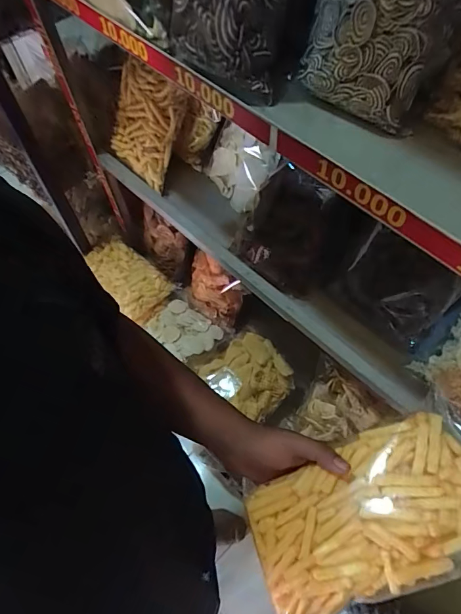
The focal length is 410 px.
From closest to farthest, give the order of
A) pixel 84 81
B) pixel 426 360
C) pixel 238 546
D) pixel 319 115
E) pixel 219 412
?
pixel 319 115, pixel 219 412, pixel 426 360, pixel 84 81, pixel 238 546

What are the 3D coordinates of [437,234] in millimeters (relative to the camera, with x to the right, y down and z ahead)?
(156, -55, 307)

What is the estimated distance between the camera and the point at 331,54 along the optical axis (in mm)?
357

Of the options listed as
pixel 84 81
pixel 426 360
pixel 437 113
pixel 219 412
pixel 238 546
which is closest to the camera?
pixel 437 113

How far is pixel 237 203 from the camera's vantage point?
2.455ft

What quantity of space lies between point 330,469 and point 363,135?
1.069 feet

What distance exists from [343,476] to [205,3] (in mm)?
463

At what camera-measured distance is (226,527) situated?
130.2 cm

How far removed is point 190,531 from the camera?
0.546m

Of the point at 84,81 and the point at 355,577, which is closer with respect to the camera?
the point at 355,577

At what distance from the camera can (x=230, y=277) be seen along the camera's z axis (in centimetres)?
85.8

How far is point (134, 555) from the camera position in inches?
21.01

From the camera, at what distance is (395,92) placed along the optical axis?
34.8cm

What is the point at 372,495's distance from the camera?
0.383 m

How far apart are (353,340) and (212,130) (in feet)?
1.530

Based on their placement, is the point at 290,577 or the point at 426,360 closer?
the point at 290,577

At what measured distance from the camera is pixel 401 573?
1.205 feet

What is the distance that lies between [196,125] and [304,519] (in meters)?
0.676

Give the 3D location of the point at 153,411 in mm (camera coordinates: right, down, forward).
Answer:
(-110, 149, 580)

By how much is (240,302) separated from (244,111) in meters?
0.540

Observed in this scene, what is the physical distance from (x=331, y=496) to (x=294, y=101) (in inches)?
15.59

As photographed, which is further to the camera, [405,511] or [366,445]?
[366,445]

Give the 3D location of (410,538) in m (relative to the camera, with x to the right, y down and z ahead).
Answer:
(0.162, 0.208, 0.366)
